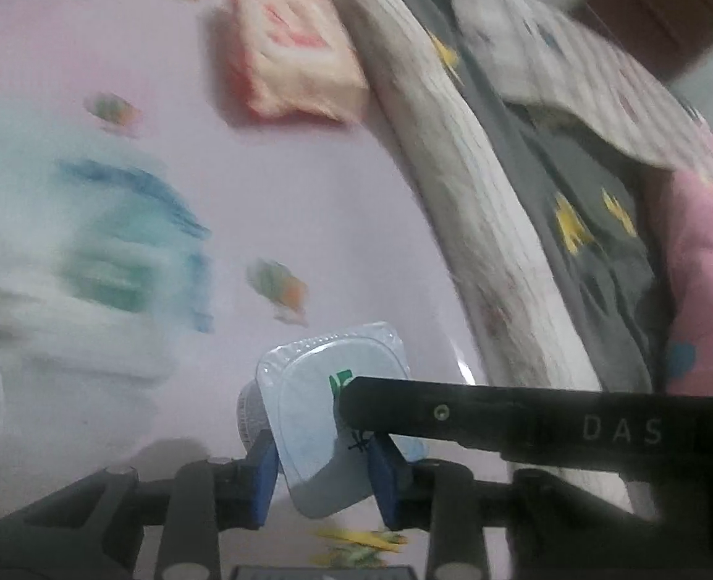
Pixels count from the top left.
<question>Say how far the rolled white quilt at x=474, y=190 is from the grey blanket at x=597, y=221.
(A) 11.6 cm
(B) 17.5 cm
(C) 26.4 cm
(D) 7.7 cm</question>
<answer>(C)</answer>
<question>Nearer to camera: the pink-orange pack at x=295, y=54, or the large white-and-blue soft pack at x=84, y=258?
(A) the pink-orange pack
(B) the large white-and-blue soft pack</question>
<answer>(B)</answer>
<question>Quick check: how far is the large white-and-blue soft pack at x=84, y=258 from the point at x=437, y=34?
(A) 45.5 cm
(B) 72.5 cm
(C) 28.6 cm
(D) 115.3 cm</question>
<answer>(A)</answer>
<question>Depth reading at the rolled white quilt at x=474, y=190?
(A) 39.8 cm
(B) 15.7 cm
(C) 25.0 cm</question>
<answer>(A)</answer>
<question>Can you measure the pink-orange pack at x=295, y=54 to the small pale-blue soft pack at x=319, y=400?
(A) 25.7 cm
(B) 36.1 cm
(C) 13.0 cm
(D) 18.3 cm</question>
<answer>(B)</answer>
